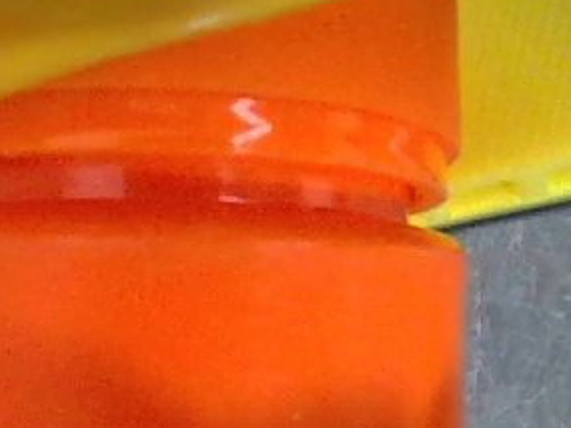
excess range of the point at x=507, y=391 relative to the point at x=5, y=263 (cm) ... 30.5
distance the point at x=447, y=161 to the point at x=5, y=263 (cm) ... 3.9
camera depth of the point at x=437, y=275 (cm) ... 6.3
sensor-to-point at x=541, y=405 distance (cm) ... 35.3
distance from camera to the point at x=429, y=157 (cm) ... 6.6
